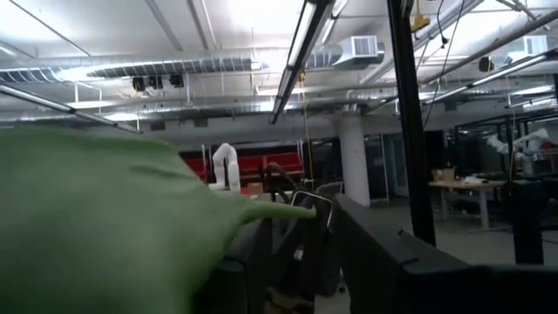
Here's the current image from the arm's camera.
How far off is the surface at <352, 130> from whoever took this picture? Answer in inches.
I'd estimate 221.2 in.

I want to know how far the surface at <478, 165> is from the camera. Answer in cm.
The camera is 507.1 cm from the surface at <478, 165>.

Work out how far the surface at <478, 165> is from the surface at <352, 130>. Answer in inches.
Roughly 91.4 in.

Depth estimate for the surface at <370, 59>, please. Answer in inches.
153.1 in, roughly.

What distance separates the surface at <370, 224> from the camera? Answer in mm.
Estimated at 77 mm.

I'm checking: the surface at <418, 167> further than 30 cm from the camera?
yes

